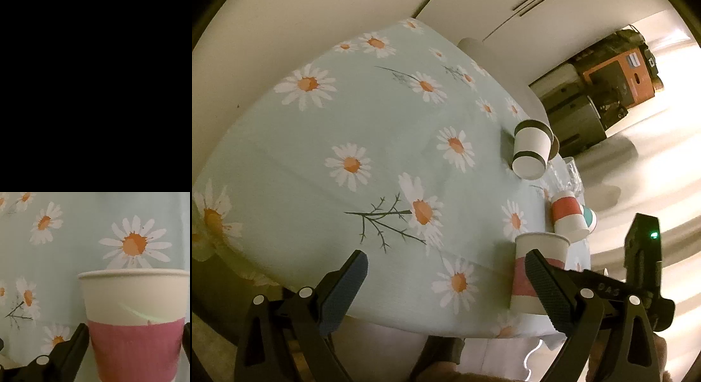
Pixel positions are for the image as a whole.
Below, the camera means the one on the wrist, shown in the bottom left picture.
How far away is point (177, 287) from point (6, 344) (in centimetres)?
26.0

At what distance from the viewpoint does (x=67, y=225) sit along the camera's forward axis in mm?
197

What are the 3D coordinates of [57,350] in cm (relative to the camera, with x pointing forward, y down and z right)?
(9.2, 3.5, -2.2)

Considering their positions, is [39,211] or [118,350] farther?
[39,211]

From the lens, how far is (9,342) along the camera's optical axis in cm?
23.6

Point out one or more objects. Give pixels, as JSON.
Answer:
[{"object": "pink band", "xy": [136, 339]}]

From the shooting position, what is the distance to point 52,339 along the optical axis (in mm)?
191

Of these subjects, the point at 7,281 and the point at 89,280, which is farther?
the point at 7,281

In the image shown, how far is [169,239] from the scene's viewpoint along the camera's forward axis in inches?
5.45

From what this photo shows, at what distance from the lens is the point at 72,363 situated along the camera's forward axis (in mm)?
86

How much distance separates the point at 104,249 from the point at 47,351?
5.24 inches

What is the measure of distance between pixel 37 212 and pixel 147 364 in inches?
9.43

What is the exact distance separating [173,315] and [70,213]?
0.172 metres

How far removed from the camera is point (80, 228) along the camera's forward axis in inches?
7.37

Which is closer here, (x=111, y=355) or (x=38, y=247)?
(x=111, y=355)

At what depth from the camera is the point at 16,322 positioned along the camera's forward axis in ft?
0.747

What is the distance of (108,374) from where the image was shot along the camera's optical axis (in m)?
0.097

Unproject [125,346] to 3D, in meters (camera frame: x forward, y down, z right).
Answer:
(0.086, 0.031, 0.015)
